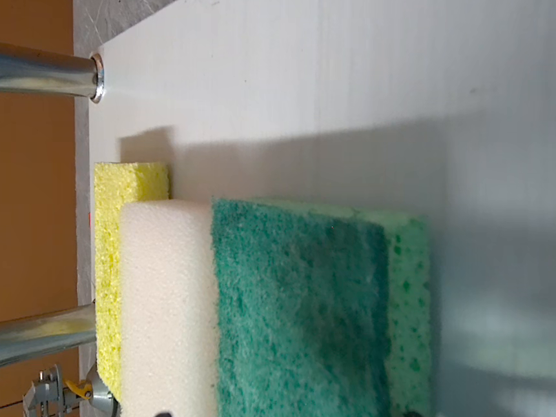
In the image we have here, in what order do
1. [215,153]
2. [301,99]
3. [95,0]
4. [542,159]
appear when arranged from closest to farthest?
[542,159]
[301,99]
[215,153]
[95,0]

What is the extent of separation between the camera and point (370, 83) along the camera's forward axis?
11.7 centimetres

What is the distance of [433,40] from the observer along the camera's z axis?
0.101 meters

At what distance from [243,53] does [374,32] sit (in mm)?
63

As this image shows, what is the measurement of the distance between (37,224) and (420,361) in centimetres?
65.8

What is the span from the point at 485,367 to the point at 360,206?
0.048m

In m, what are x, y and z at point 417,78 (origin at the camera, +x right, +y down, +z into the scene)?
(0.034, -0.030, 0.105)

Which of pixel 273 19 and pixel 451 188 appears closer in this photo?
pixel 451 188

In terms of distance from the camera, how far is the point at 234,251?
0.441 feet

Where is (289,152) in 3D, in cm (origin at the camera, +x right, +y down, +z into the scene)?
(0.4, -1.8, 14.5)

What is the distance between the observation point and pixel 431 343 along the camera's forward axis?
0.105 metres

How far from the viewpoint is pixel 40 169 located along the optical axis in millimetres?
631

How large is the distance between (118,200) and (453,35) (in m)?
0.181

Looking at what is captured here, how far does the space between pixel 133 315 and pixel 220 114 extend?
8.8 centimetres

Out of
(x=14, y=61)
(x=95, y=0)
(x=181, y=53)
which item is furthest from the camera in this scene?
(x=95, y=0)

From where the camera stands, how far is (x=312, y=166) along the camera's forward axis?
0.136m

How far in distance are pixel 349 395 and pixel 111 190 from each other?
0.176 m

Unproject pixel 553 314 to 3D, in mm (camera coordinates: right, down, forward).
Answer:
(54, 19, 84)

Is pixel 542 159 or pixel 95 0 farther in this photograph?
pixel 95 0

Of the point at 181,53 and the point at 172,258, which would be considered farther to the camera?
the point at 181,53

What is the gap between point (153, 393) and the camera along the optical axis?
176 mm

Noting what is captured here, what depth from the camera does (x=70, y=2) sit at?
0.637 meters

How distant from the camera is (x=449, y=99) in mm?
99
